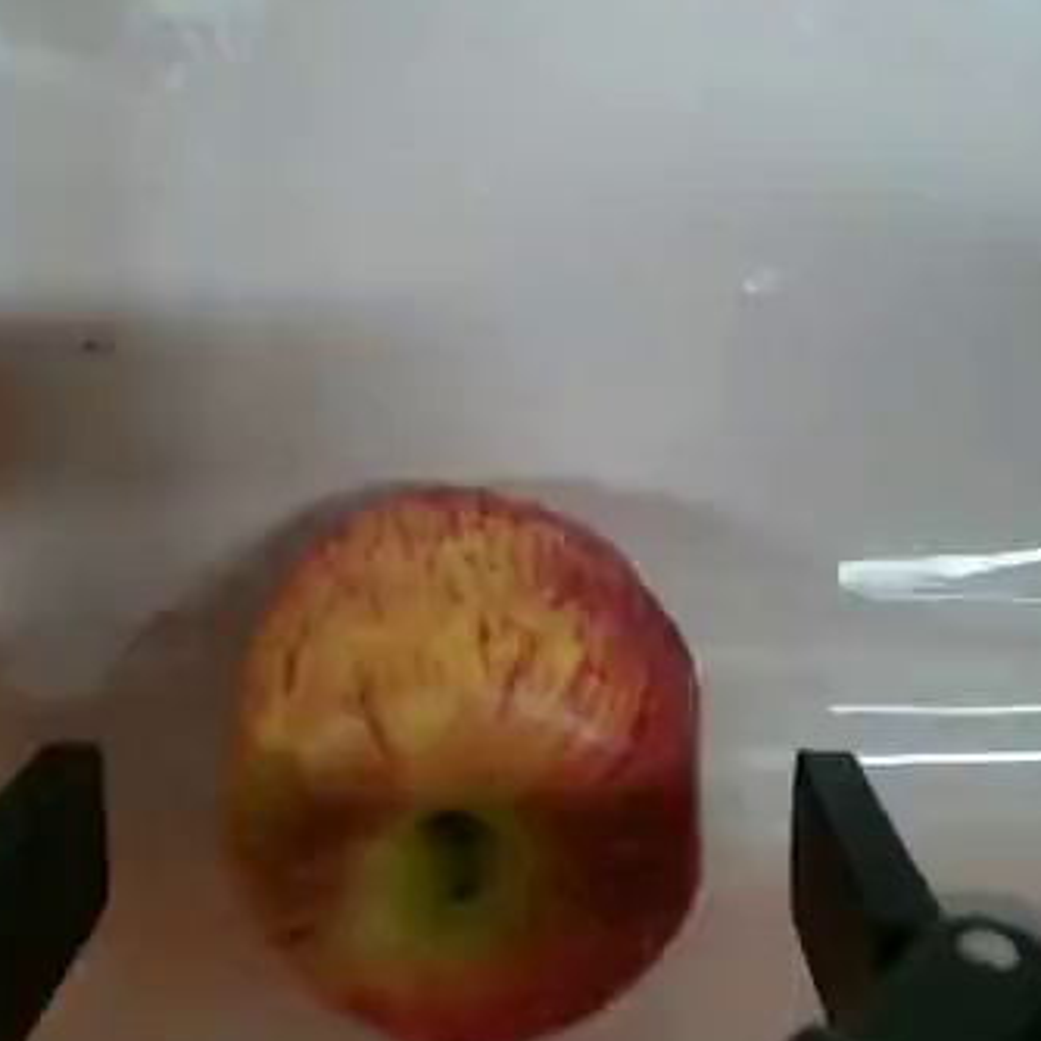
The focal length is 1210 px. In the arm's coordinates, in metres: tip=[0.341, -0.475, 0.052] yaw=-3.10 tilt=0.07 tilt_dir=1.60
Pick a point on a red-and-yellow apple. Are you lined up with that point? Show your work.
Red-and-yellow apple: at (462, 762)
Going straight down, the gripper lands at: (455, 770)
Error right in the image: about 0.002 m
Error up in the image: about 0.008 m
Image right, in the arm's axes = (cos(yaw), sin(yaw)) = (cos(-3.10), sin(-3.10)) = (-0.999, -0.042)
Image up, in the arm's axes = (-sin(yaw), cos(yaw)) = (0.042, -0.999)
Move = error right * image right + error up * image up = 0.002 * (-0.999, -0.042) + 0.008 * (0.042, -0.999) = (-0.002, -0.008) m
Goal = tip + move = (0.341, -0.475) + (-0.002, -0.008) = (0.339, -0.483) m
Length of the move = sqrt((-0.002)^2 + (-0.008)^2) = 0.008 m
Lined up (within 0.02 m)? 0.008 < 0.02, so yes
